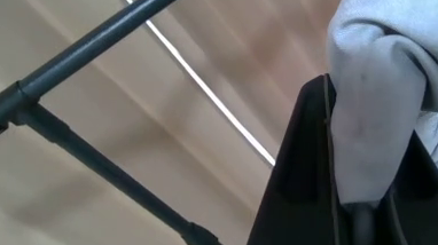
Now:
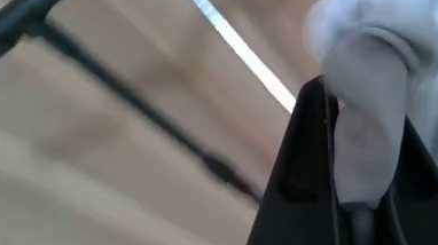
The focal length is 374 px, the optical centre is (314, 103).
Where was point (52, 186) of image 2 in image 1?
out of view
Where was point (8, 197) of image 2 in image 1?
out of view
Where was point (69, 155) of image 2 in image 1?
[47, 220]
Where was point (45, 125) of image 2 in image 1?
[25, 191]
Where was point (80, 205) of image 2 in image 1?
out of view
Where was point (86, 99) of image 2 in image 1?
[69, 164]
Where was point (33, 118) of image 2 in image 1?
[13, 185]
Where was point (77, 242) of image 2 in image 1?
out of view
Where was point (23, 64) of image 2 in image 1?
[7, 133]
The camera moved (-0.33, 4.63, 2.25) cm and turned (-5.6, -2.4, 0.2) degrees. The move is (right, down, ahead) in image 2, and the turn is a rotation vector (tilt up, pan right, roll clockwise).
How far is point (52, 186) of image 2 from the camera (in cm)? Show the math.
Same point in image 1: out of view, so can't triangulate
Estimated depth ≈ 61.6 cm
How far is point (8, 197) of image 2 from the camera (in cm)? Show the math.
Same point in image 1: out of view, so can't triangulate
Estimated depth ≈ 59.2 cm
